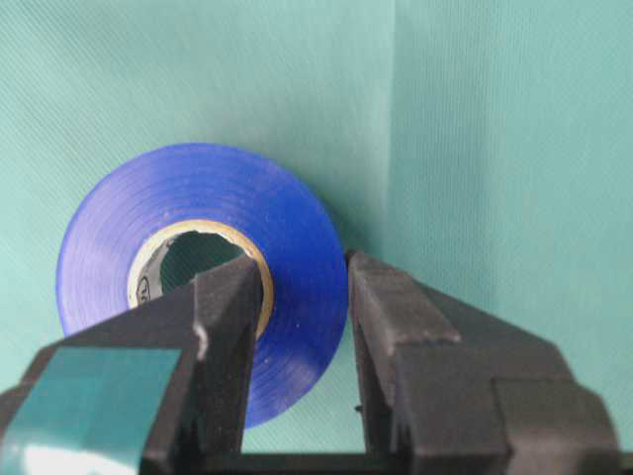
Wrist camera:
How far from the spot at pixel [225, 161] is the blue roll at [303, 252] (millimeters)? 27 millimetres
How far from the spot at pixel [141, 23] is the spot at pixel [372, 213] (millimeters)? 86 millimetres
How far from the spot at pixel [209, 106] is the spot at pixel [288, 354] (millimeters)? 79 millimetres
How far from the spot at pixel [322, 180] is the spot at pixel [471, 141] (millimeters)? 43 millimetres
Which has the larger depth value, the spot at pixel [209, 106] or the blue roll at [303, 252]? The spot at pixel [209, 106]
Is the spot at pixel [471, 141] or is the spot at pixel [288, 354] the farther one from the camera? The spot at pixel [471, 141]
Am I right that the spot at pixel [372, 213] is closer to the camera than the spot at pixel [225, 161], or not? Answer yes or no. No
